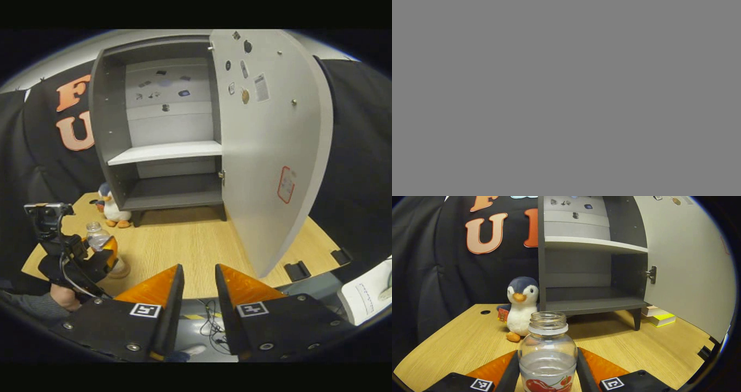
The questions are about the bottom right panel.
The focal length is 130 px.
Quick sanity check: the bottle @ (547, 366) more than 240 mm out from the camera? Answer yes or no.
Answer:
no
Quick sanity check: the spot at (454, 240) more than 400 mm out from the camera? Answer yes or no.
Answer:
yes
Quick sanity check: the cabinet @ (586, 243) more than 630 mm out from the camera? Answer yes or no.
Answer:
no
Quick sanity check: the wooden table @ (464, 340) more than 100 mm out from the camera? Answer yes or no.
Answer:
yes
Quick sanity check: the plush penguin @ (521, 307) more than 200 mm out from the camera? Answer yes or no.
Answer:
yes
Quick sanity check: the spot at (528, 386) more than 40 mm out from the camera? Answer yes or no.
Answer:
yes
